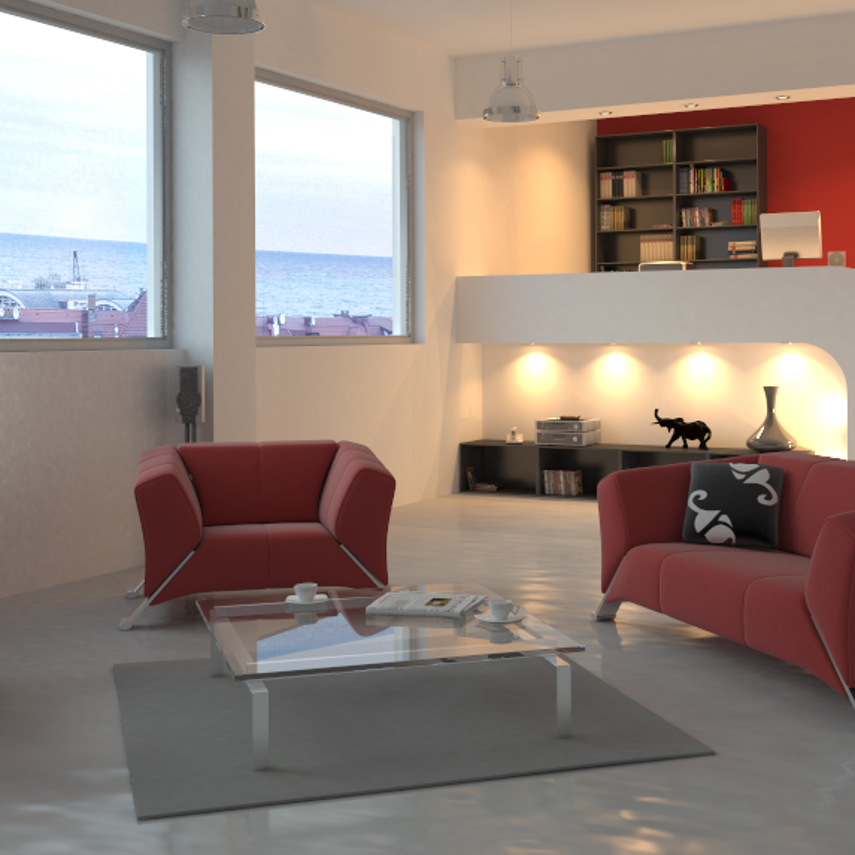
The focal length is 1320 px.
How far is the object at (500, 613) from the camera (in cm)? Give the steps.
Endpoints: (474, 615), (526, 615)
Real size ≈ 17.8 cm
Size in pixels = 526 - 474 = 52 px
Depth = focal length × real size / size in pixels = 1320 × 17.8 / 52 = 451.8 cm
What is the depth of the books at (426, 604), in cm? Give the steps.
Endpoints: (371, 602), (477, 606)
Real size ≈ 37.9 cm
Size in pixels = √((477 - 371)² + (606 - 602)²) = 106 px
Depth = focal length × real size / size in pixels = 1320 × 37.9 / 106 = 472.0 cm
